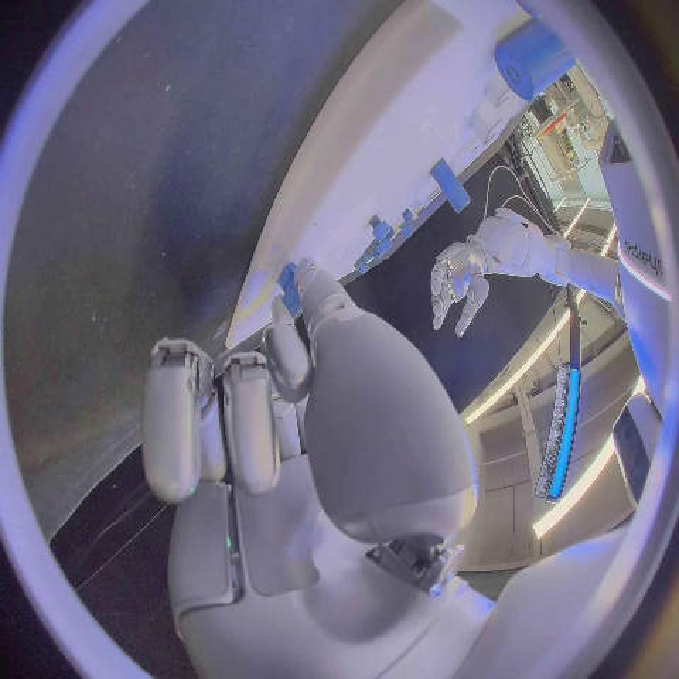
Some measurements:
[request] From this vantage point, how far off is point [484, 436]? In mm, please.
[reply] Depth: 2400 mm.
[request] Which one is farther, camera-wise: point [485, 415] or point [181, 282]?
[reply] Point [485, 415], by depth.
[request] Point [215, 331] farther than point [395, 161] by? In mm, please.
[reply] 53 mm farther.
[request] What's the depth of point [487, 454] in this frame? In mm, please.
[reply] About 2193 mm from the camera.
